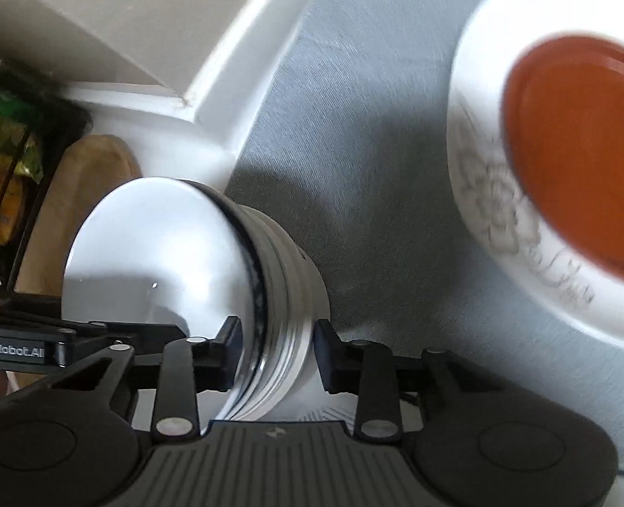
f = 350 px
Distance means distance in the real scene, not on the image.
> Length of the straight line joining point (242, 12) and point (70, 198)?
about 28.3 centimetres
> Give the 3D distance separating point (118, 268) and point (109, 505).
about 15.3 centimetres
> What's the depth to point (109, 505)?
about 3.3 centimetres
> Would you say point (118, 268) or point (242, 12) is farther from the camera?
point (242, 12)
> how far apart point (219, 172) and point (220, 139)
about 2.6 centimetres
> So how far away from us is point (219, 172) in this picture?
about 25.7 centimetres
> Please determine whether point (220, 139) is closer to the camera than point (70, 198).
yes
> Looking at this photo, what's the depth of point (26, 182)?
about 34.3 centimetres
